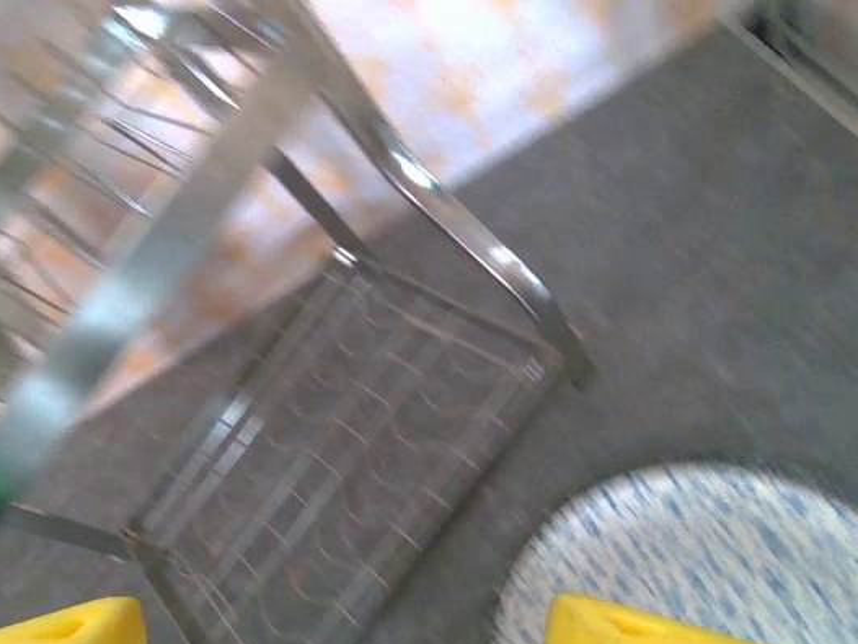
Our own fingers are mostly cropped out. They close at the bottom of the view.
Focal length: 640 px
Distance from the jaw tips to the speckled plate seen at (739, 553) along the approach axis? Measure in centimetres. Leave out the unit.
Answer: 23.9
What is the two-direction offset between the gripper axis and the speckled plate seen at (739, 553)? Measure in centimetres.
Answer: right: 24.6, down: 19.3
